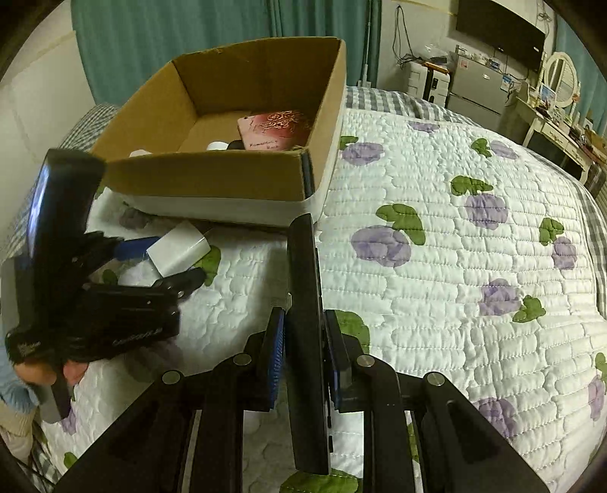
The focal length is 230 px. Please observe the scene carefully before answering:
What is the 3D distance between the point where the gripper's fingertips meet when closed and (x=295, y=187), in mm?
76

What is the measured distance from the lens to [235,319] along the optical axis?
0.167 metres

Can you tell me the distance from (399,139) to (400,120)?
0.049 metres

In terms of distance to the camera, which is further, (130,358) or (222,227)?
(222,227)

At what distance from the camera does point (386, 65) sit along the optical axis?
4.297 feet

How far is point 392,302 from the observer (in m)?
0.158

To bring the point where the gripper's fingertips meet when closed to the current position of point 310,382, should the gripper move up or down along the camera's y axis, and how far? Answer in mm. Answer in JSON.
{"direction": "down", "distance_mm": 18}

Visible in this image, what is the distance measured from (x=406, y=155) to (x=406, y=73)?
149.9 centimetres

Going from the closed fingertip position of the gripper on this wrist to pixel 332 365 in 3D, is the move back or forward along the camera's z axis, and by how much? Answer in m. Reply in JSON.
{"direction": "back", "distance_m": 0.052}

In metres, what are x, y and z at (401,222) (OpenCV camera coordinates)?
(0.084, -0.028, 0.187)

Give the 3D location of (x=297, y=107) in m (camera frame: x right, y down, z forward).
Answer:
(-0.008, -0.191, 0.260)

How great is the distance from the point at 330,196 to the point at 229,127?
0.174 m

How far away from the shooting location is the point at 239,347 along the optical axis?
152 mm

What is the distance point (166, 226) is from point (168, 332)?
0.411ft

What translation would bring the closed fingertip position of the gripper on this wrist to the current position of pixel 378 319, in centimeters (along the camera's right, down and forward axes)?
(5.1, 0.9, 2.4)

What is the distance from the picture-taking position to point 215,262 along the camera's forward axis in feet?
0.648

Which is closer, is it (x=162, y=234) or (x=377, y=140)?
(x=162, y=234)

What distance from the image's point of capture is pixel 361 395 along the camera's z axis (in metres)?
0.065

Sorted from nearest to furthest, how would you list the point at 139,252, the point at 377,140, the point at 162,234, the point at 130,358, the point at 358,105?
the point at 130,358 < the point at 139,252 < the point at 162,234 < the point at 377,140 < the point at 358,105

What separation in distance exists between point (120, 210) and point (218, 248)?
0.548ft

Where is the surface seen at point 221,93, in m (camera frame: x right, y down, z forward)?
(-0.111, -0.218, 0.248)

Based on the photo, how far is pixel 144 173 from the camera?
0.137m

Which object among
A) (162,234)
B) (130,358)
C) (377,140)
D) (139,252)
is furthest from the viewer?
(377,140)

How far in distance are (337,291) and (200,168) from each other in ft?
0.414

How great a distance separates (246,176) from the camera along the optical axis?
0.129 m

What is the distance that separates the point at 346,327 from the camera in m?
0.154

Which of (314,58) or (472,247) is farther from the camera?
(314,58)
